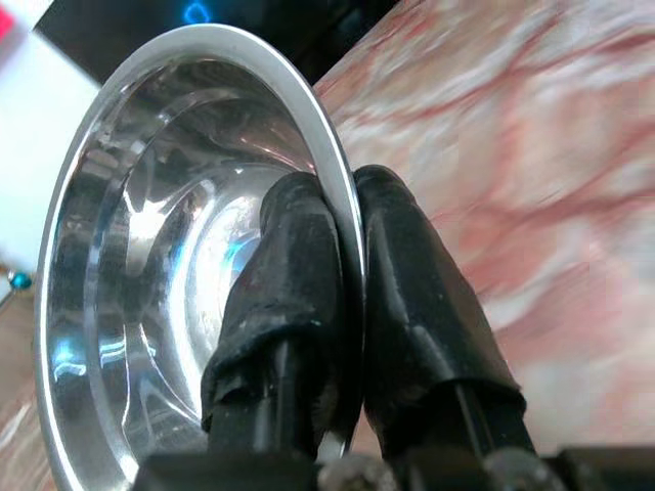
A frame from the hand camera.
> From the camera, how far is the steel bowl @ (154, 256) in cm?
15.8
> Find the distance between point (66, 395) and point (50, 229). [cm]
6.0
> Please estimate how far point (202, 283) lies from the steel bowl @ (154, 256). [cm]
2.4
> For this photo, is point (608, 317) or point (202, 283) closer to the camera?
point (202, 283)
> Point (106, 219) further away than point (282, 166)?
yes
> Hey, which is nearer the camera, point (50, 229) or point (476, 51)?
point (50, 229)
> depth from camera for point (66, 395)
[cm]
14.5
